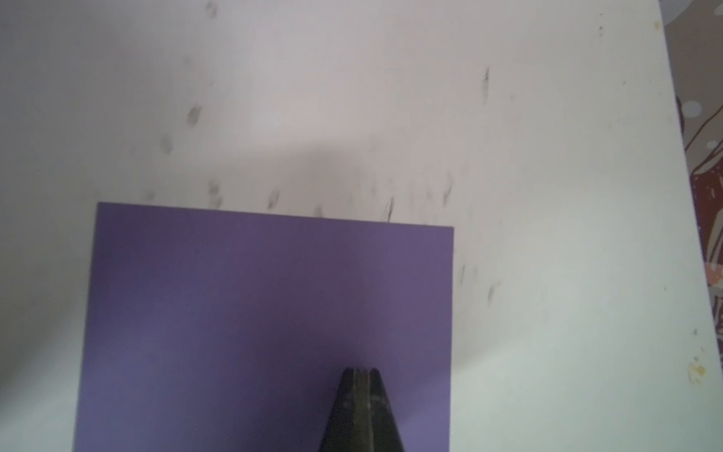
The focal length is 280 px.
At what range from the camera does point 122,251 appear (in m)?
0.072

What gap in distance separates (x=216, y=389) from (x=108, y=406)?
0.025 meters

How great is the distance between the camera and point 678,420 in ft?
0.483

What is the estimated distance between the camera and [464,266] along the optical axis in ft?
0.357

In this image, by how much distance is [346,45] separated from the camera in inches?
3.83

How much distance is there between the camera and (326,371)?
0.289ft

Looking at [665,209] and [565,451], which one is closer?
[565,451]

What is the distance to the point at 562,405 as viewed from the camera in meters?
0.123

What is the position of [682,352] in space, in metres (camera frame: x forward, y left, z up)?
(0.150, -0.172, -0.063)

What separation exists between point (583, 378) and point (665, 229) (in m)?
0.090

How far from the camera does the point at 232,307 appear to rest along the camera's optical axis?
0.081m

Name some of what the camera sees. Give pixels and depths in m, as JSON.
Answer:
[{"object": "purple sheet", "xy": [260, 323], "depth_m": 0.083}]

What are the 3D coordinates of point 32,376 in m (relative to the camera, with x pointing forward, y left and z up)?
(0.066, 0.080, -0.034)

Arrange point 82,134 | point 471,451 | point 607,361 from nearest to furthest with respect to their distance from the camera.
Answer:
point 82,134
point 471,451
point 607,361

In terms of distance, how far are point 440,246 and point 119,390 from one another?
104mm

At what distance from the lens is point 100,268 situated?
71 mm

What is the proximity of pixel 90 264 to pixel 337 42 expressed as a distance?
9.6cm

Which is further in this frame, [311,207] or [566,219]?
[566,219]
